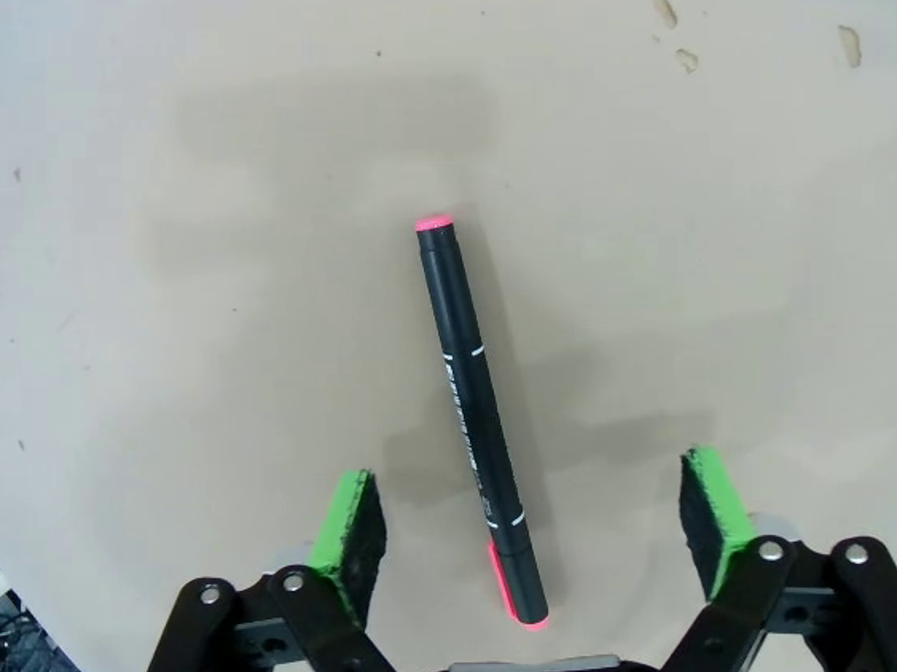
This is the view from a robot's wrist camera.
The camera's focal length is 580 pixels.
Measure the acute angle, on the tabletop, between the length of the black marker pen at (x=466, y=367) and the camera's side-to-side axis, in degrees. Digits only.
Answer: 76
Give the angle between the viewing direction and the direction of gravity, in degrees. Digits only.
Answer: 19
